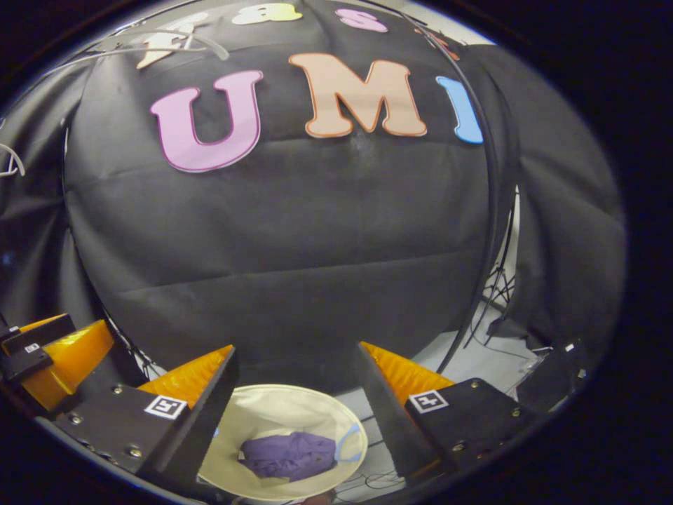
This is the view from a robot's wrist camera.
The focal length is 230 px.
(1) Please verify whether the lens is less than 21 centimeters from the point at (356, 150).
Solution: No
(2) Distance of the point at (130, 328) from the lens?
Solution: 41.1 centimeters
(3) Judge whether the point at (306, 128) lies more than 90 centimeters away from the camera.
Solution: No
(4) what depth is the point at (220, 138) at
Solution: 39.8 centimeters
